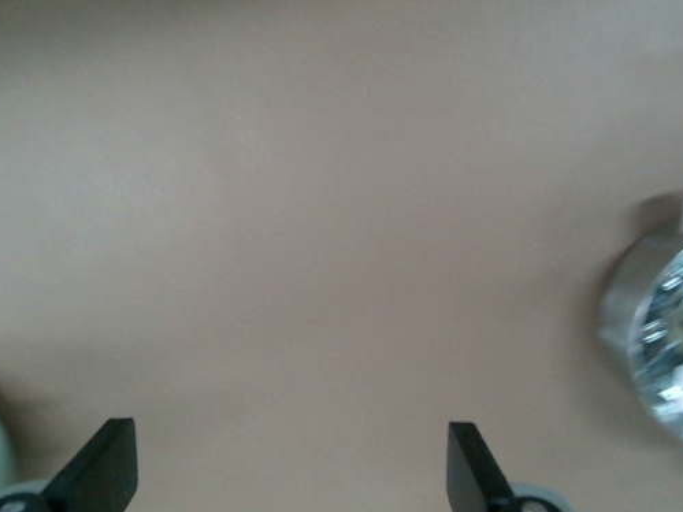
So how far is the steamer basket at pixel (641,300) from the point at (54,505)? Answer in a sentence.
The direct distance between the steamer basket at pixel (641,300) and the point at (54,505) works out to 52.0 cm.
Between the point at (589,143) and the point at (526,334), what's the distance? Reply in plain English.
Straight-line distance, the point at (589,143) to the point at (526,334): 21.7 cm.
Can you tell how far the steamer basket at pixel (641,300) is from the camera? Answer in a sentence.
Relative to the camera, the steamer basket at pixel (641,300) sits at a depth of 50.3 cm.
Is the point at (386,144) more distant from the camera than 30 cm?
yes
Who's closer to the camera, the point at (582,167) or the point at (54,505)? Answer in a sentence.
Looking at the point at (582,167) and the point at (54,505), the camera sits closer to the point at (54,505).
If I'm looking through this camera, how far away is the point at (589,143)? Answer in a sentence.
As far as I can tell, the point at (589,143) is 55.6 cm from the camera.
Depth estimate for the point at (605,511), please. Answer in a sentence.
The distance between the lens and the point at (605,511) is 62.3 cm.
